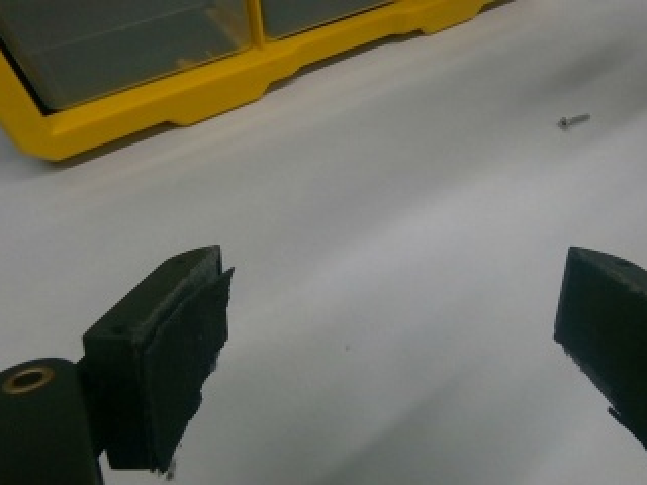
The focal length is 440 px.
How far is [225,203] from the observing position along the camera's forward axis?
227 millimetres

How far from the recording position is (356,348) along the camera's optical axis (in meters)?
0.18

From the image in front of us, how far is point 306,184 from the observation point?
23.4 centimetres

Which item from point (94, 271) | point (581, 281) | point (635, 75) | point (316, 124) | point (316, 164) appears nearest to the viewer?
point (581, 281)

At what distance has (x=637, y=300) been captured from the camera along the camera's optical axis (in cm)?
7.3

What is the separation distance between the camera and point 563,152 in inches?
9.76

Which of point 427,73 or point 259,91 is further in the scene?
point 427,73

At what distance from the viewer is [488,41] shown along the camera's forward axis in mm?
324

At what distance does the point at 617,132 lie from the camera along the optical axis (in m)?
0.26

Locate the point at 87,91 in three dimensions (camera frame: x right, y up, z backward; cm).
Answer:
(-12.2, 7.8, -23.4)

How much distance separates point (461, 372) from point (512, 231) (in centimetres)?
8.2

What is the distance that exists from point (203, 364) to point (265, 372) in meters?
0.09

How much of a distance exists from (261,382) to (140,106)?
163mm

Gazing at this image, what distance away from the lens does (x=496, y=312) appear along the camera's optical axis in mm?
186

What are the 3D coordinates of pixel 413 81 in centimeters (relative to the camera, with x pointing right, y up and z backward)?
(6.1, 10.8, -29.1)

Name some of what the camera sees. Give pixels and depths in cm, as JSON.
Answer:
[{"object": "small screw", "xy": [575, 120], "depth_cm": 26.6}]

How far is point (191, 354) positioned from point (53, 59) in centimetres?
20.4

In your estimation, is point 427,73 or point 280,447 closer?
point 280,447
